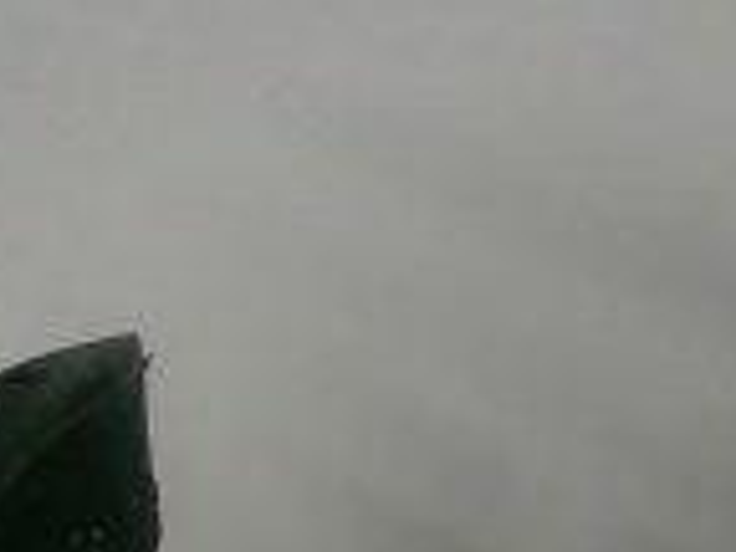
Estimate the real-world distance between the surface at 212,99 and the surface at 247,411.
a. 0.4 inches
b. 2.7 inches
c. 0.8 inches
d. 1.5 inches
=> b
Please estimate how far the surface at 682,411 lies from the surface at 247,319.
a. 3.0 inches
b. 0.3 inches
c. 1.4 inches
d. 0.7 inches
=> a
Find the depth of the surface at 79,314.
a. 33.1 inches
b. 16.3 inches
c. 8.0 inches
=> c
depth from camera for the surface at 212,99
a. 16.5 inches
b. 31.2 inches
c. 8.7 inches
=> c
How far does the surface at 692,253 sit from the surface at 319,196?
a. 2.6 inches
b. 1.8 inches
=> a
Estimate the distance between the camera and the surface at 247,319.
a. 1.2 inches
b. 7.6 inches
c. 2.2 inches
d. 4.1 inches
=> b
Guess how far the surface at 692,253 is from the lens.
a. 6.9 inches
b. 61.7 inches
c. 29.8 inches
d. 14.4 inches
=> a
